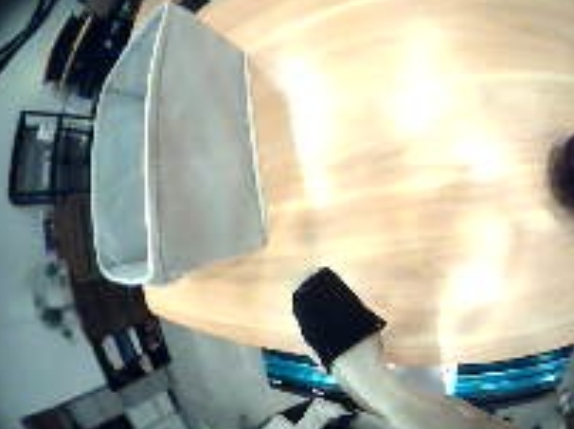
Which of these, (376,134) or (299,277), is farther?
(299,277)

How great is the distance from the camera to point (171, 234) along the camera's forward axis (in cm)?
17.3

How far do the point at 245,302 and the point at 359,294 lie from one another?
7.22 inches

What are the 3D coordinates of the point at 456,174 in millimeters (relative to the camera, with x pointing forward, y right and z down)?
(179, 171, -43)

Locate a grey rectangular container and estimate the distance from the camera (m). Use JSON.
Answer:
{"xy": [177, 149], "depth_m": 0.187}

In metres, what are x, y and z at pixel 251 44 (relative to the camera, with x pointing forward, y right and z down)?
(0.309, -0.065, -0.293)

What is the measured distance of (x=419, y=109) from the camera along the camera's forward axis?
0.636ft

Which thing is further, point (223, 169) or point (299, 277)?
point (299, 277)

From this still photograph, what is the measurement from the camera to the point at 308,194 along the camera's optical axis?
26.4cm

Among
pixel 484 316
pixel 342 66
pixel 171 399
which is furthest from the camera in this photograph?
pixel 171 399

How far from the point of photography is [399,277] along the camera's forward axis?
0.692ft

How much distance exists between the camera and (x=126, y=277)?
0.663 feet

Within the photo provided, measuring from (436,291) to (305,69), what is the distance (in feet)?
1.052

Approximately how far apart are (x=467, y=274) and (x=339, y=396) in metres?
0.311

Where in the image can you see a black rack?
(49, 163)

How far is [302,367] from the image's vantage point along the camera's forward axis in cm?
34.5

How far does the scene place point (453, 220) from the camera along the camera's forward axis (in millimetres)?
181

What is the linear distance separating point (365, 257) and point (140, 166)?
403 mm

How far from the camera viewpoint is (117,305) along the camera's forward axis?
1686 millimetres
